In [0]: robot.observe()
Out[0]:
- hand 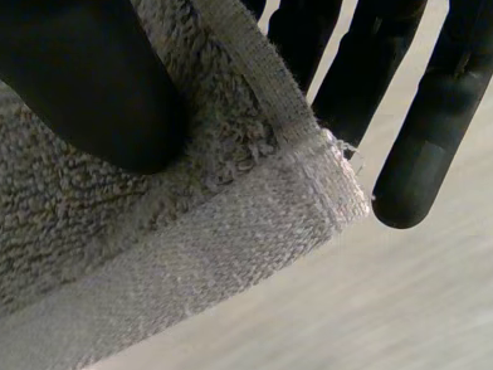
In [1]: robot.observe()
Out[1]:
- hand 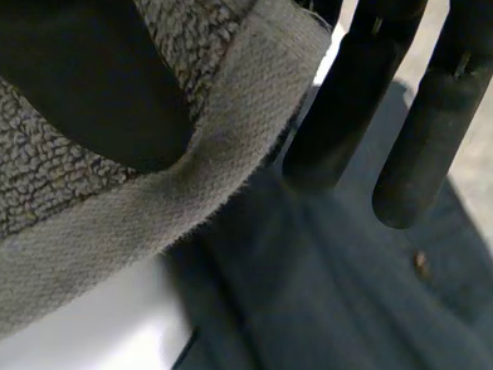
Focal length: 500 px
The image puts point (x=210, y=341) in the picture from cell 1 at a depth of 7.8 in.
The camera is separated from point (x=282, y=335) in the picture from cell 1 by 7.8 in.
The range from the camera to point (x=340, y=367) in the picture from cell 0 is 24.9 in.
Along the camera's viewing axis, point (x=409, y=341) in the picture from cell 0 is 24.6 in out.
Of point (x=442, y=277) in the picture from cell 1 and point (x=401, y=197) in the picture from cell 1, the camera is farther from point (x=442, y=277) in the picture from cell 1.
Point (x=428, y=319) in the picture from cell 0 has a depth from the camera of 24.4 in.
